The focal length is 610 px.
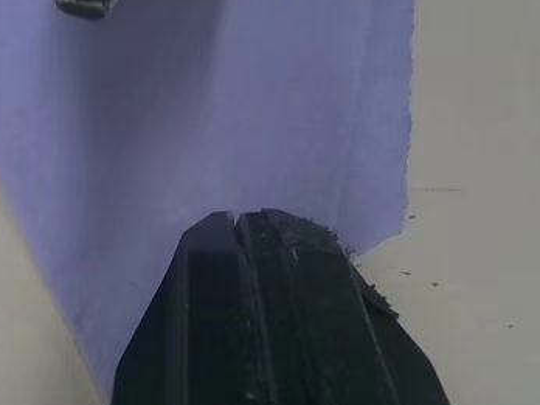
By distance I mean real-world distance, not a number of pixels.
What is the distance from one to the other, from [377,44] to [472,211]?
34 mm

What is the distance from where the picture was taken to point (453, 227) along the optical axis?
0.104m

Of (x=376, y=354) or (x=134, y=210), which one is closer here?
(x=376, y=354)

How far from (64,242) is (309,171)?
0.137 ft

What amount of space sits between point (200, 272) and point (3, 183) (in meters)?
0.050

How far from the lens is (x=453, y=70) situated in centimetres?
11.6

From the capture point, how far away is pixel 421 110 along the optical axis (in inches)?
4.37

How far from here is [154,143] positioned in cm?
10.2

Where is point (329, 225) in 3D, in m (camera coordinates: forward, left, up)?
(0.100, -0.009, -0.004)

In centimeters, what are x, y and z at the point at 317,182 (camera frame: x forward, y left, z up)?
(10.2, -0.8, 0.3)

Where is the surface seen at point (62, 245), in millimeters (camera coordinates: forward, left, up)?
(96, 33, -7)

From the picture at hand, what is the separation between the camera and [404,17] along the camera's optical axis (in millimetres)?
118

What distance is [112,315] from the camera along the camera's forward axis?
0.302 ft

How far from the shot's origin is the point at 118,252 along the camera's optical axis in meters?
0.095

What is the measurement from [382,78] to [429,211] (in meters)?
0.025

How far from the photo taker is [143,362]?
0.214 ft

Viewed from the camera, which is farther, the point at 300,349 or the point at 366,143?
the point at 366,143

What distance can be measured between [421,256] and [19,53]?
8.1 centimetres

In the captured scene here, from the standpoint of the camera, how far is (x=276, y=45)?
111mm

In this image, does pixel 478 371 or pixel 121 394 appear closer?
pixel 121 394

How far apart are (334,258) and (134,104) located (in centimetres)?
5.0
